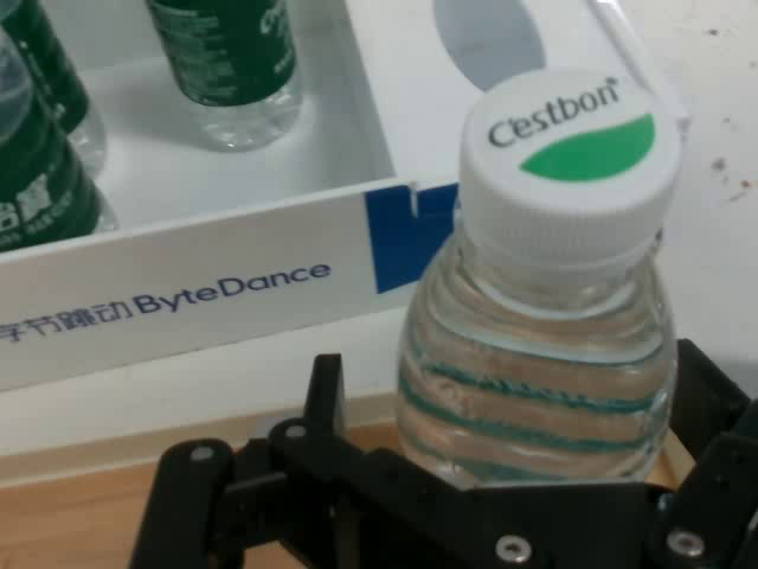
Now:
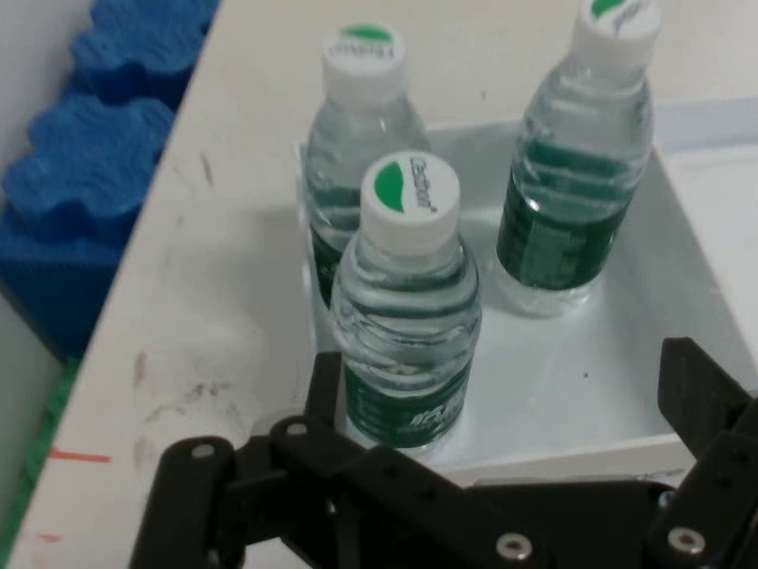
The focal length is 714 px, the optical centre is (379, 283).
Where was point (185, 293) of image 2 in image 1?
out of view
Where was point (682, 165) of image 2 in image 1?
out of view
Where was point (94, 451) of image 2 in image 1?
out of view
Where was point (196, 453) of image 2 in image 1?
on the gripper
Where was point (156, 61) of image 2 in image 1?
out of view
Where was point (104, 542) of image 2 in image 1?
out of view
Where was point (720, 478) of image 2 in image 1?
on the gripper
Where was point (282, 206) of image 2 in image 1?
out of view
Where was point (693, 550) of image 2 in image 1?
on the gripper
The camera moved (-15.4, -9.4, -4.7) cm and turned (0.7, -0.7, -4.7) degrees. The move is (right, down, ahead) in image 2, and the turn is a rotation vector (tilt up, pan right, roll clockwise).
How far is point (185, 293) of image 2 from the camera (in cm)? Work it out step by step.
Same point in image 1: out of view, so can't triangulate
Depth by eye ≈ 43.3 cm
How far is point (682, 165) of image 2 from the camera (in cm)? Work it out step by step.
Same point in image 1: out of view, so can't triangulate
Depth by eye ≈ 48.8 cm
